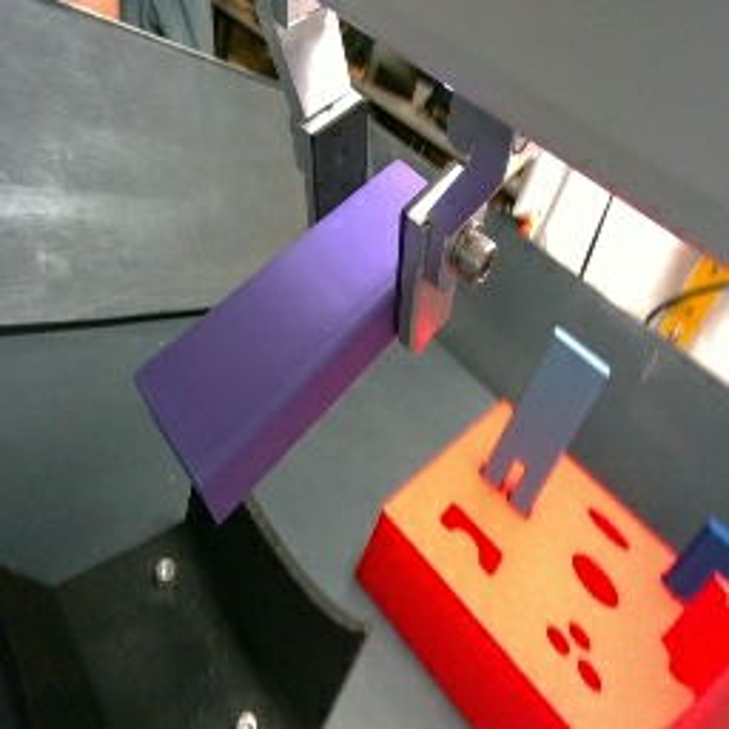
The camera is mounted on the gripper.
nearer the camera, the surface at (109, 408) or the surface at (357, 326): the surface at (357, 326)
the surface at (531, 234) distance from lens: 599 millimeters
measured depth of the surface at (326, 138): 129 millimeters
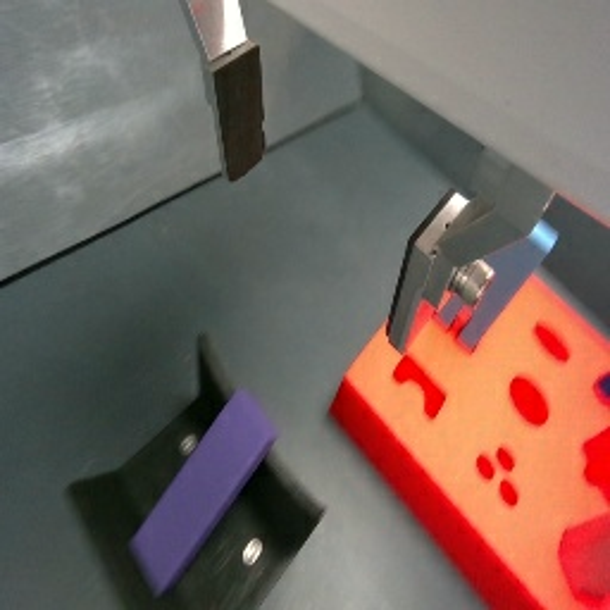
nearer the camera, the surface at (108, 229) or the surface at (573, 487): the surface at (573, 487)
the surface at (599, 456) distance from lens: 290 millimeters
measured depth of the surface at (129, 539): 238 millimeters
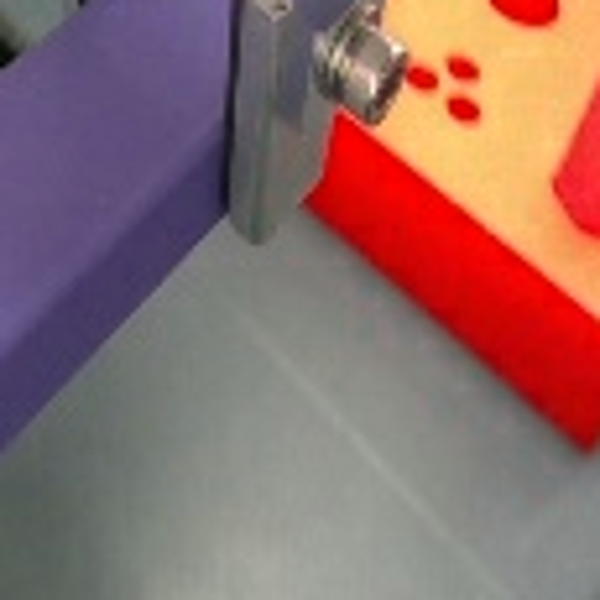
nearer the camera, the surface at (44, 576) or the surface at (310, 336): the surface at (44, 576)
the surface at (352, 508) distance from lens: 313 millimeters
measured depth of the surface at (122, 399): 315 millimeters
